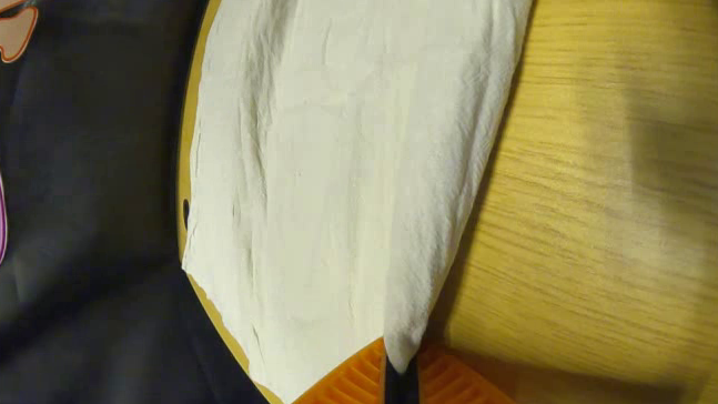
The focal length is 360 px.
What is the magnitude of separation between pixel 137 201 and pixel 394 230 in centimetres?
64.1

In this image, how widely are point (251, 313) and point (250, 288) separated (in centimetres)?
3.0

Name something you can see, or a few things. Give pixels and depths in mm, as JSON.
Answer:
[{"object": "white trousers", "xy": [365, 87], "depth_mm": 157}, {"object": "wooden table", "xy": [654, 153], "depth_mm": 67}]

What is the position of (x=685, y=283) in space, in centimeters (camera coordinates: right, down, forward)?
(8.2, 2.5, 6.0)

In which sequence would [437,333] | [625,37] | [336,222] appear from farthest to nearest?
1. [336,222]
2. [437,333]
3. [625,37]

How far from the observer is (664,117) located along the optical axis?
0.063 meters

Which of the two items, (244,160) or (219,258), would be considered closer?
(244,160)

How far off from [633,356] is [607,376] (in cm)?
1.2

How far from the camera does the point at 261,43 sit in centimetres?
23.1

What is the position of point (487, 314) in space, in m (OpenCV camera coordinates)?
(0.044, 0.046, 0.114)

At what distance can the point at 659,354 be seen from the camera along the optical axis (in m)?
0.064

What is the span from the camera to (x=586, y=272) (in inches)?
3.33

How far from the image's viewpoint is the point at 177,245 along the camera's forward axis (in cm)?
69.5

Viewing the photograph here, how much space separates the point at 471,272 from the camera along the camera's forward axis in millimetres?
119

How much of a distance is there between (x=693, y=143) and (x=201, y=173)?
0.475 metres

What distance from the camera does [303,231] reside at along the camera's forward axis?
0.209m

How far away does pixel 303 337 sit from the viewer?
222mm

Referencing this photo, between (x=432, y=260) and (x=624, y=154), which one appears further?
(x=432, y=260)
